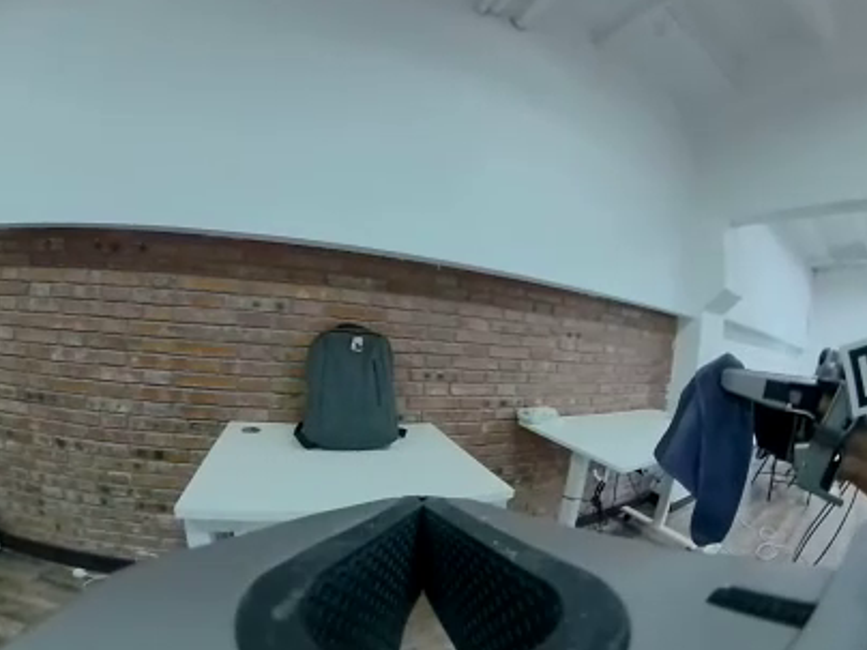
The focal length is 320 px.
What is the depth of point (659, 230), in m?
1.578
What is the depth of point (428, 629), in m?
1.141
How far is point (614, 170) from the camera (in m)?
1.421
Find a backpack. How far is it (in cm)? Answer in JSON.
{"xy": [348, 389], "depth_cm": 99.1}
